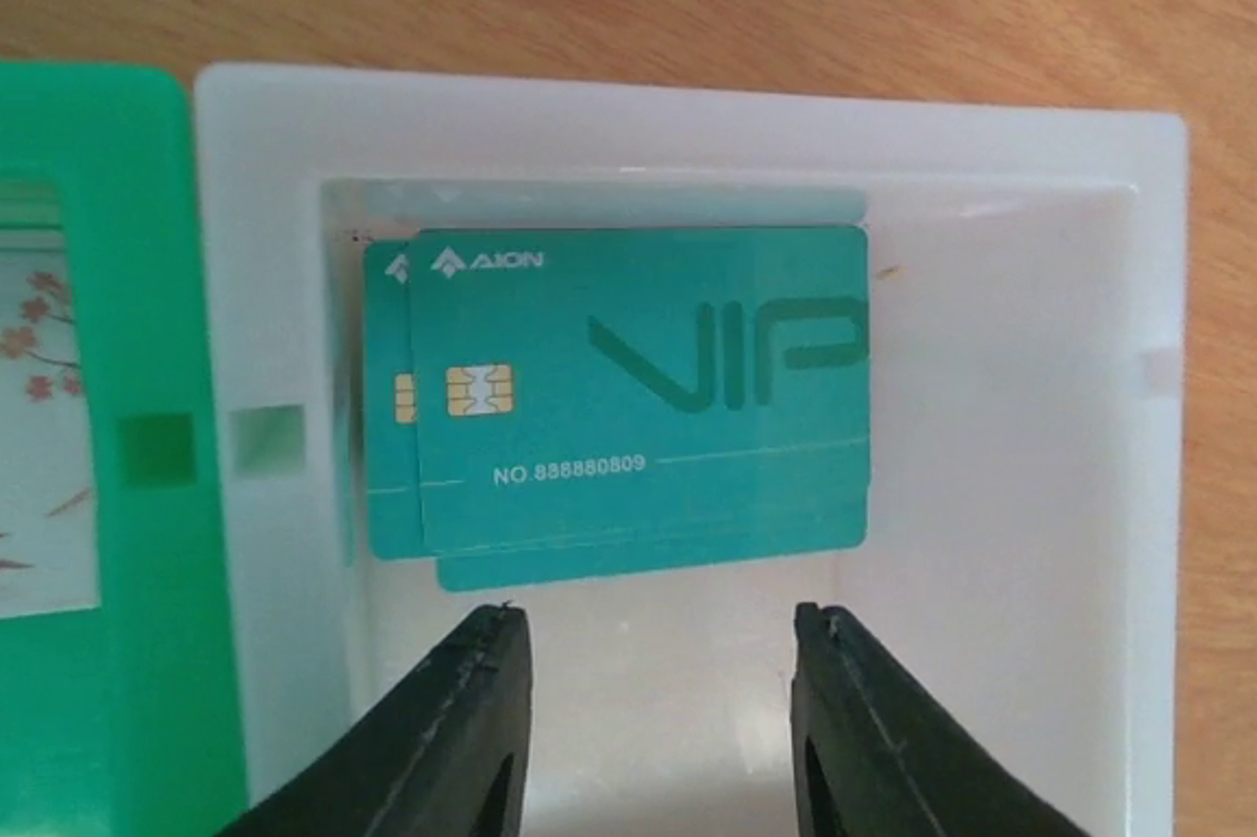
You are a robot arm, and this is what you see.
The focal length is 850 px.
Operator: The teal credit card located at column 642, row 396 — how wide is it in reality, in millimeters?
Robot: 86 mm
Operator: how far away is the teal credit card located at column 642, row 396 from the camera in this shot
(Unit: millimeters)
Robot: 156 mm
